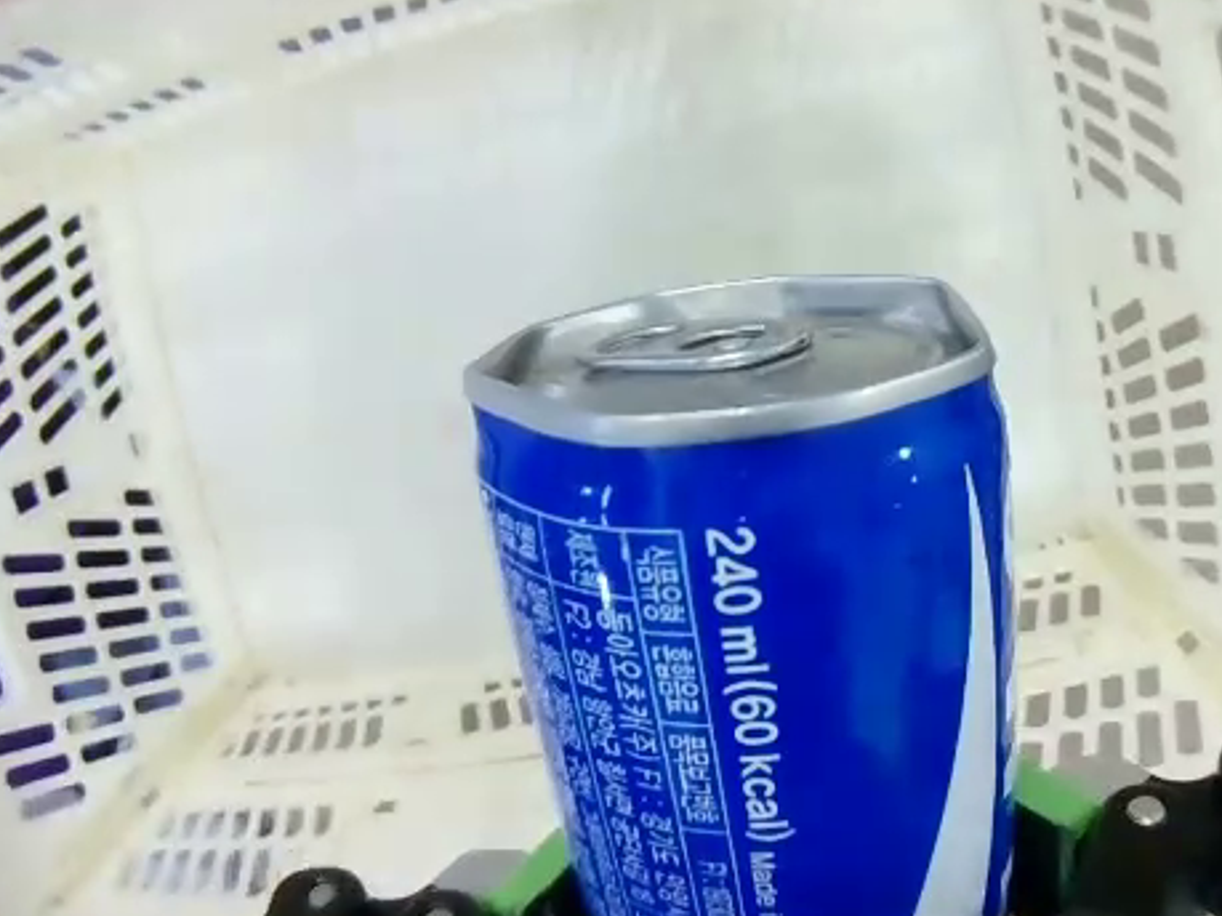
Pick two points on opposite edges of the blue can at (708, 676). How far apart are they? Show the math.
True span ≈ 4.8 cm
Opposite edges: (532, 701), (1010, 635)
Span in pixels = √((1010 − 532)² + (701 − 635)²) = 483 px
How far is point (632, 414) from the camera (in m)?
0.076
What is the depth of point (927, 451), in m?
0.080
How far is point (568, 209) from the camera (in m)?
0.333
